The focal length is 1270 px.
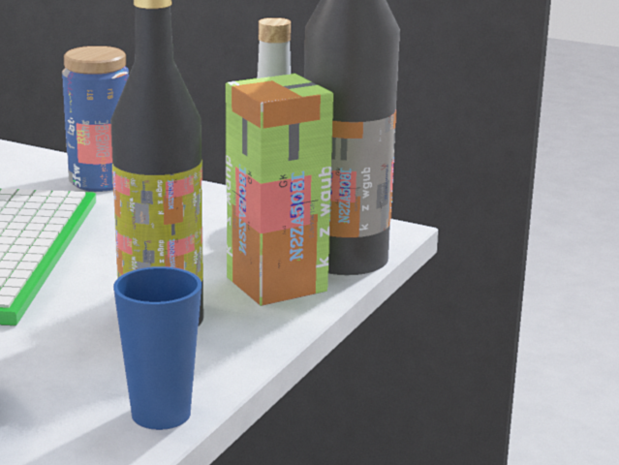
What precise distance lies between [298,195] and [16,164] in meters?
0.500

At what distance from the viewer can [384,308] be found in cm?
176.4

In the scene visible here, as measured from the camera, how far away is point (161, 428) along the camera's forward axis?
3.163ft

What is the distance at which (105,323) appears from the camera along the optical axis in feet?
3.700

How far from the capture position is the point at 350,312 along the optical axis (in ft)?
3.845

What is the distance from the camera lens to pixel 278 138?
43.75 inches

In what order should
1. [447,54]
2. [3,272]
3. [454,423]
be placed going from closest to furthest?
1. [3,272]
2. [447,54]
3. [454,423]

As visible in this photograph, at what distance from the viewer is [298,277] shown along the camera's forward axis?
1175 millimetres

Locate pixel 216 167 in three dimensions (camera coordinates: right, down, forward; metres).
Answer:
(-0.133, -0.093, 1.813)

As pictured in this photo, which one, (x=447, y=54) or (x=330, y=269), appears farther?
(x=447, y=54)

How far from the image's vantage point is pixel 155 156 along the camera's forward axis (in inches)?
40.96

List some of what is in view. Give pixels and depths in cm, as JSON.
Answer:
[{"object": "box", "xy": [278, 187], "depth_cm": 112.9}, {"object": "jar", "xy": [91, 113], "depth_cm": 138.7}, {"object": "bottle", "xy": [157, 150], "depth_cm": 103.9}, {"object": "cup", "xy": [159, 342], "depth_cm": 92.8}]

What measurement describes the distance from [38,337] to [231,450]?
36.45 inches

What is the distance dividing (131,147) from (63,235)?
10.35 inches

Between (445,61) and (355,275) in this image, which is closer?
(355,275)

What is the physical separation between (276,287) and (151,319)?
262 mm

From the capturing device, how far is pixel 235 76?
1.747 m

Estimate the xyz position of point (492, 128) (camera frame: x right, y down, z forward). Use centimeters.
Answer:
(22.9, -13.0, 160.0)
